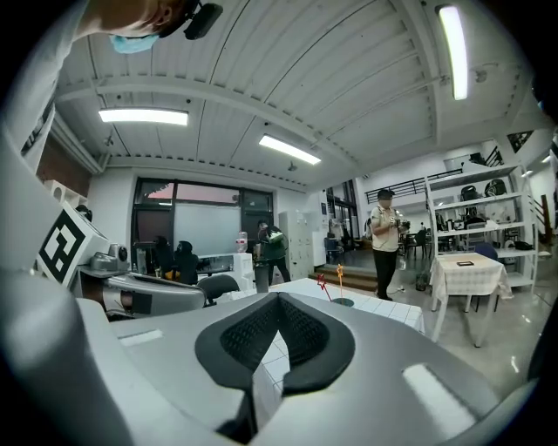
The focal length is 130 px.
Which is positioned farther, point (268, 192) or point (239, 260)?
point (268, 192)

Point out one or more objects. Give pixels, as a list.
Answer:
- red star stick (323, 283)
- orange stick (339, 273)
- cup (342, 302)

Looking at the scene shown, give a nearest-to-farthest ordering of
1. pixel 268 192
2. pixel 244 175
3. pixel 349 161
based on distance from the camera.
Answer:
pixel 349 161 < pixel 244 175 < pixel 268 192

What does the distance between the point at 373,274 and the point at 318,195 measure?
3220 mm

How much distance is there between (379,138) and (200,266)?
4653 millimetres

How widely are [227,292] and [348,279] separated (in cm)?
261.3

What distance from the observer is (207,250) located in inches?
109.90

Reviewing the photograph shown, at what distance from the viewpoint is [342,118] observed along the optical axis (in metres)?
1.578

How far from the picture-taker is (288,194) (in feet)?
12.761

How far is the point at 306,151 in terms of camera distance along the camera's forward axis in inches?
79.28

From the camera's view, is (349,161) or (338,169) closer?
(349,161)

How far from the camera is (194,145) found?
1.955m

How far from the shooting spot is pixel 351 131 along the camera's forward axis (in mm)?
1836

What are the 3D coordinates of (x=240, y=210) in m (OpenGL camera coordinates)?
(-1.019, 0.409, -3.356)

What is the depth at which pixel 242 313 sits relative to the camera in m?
0.071

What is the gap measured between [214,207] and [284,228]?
1.838 metres

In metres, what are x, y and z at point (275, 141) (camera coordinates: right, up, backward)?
(-0.043, 1.221, -1.702)

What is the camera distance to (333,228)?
4.790m
